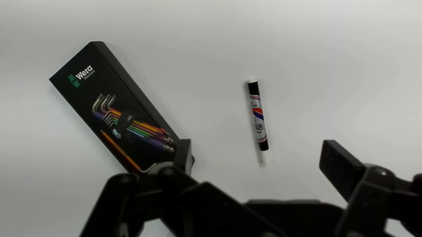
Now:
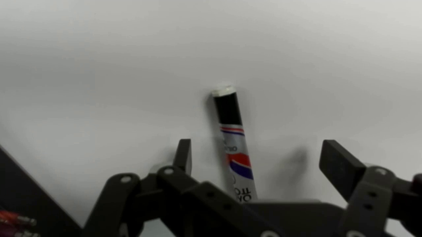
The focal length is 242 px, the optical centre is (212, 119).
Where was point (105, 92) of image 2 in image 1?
[200, 80]
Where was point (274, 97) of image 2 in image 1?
[274, 83]
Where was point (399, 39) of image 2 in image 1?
[330, 58]
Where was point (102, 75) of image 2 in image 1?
[199, 73]
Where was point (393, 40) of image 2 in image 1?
[327, 59]
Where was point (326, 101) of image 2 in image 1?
[298, 85]
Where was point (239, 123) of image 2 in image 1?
[258, 94]
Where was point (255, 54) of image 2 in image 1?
[266, 64]
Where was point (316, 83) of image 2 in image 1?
[293, 77]
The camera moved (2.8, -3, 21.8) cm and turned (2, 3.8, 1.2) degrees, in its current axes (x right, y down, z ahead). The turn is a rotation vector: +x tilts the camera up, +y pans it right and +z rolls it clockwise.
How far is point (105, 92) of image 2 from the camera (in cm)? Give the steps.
Match in image 1: (200, 80)
Lens distortion: small
Corrected for the turn = (200, 80) rotated by (-2, -3.8, -1.2) degrees = (183, 89)
Shift in x = 183 - 105 = 78 px
Pixels from centre = 183 - 212 = -29 px
Depth = (focal length * move right - pixels from centre * move ahead) / shift = (242 * 2.8 - (-29) * 21.8) / 78 = (677.6 - (-632.2)) / 78 = 1309.8 / 78 = 16.8 cm
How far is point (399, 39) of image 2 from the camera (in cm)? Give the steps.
Match in image 1: (330, 58)
Lens distortion: small
Corrected for the turn = (330, 58) rotated by (-2, -3.8, -1.2) degrees = (309, 66)
Shift in x = 309 - 399 = -90 px
Pixels from centre = 309 - 212 = 97 px
Depth = (focal length * move right - pixels from centre * move ahead) / shift = (242 * 2.8 - 97 * 21.8) / (-90) = (677.6 - 2114.6) / (-90) = -1437 / (-90) = 16.0 cm
